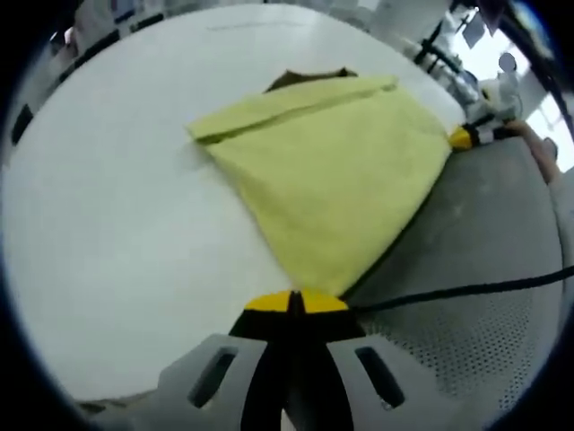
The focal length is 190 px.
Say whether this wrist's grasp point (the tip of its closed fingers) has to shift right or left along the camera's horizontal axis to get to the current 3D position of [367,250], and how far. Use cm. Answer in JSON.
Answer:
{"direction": "right", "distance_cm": 5.7}

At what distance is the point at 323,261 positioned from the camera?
0.417 feet

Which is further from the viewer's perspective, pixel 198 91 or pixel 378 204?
pixel 198 91

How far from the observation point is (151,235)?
115 millimetres

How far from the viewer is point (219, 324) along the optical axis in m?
0.105

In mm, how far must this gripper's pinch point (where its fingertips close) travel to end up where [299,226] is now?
41

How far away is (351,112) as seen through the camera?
0.642 feet

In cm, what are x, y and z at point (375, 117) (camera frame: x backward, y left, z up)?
(-20.5, -10.3, 11.9)

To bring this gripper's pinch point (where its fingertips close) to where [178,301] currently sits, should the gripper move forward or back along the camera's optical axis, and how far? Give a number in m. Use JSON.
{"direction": "back", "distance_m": 0.020}

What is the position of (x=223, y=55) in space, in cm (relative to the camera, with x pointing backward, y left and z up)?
(-22.8, 12.0, 26.7)

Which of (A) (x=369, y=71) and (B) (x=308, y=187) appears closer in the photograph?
(B) (x=308, y=187)

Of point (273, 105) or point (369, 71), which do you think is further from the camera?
point (369, 71)

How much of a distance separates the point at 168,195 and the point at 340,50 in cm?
46.2

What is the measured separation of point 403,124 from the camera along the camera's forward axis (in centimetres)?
21.5

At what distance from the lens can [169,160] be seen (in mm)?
141

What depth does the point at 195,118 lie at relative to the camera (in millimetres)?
163

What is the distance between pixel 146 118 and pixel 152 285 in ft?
0.600

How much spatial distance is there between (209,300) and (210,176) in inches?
3.73

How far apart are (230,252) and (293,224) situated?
0.158 feet

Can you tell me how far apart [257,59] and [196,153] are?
21.3 cm

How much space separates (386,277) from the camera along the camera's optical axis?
5.58 inches

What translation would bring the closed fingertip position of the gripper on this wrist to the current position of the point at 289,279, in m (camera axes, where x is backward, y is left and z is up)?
(-0.001, 0.001, 0.004)

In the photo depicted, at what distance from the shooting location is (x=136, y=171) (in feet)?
0.426

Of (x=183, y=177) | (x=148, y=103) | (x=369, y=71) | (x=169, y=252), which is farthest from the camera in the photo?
(x=369, y=71)

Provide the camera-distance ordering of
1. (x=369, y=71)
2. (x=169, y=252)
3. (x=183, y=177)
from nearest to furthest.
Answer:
(x=169, y=252), (x=183, y=177), (x=369, y=71)

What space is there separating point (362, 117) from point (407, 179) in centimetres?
9.0

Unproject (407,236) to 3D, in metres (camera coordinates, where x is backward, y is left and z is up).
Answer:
(-0.161, -0.110, -0.024)
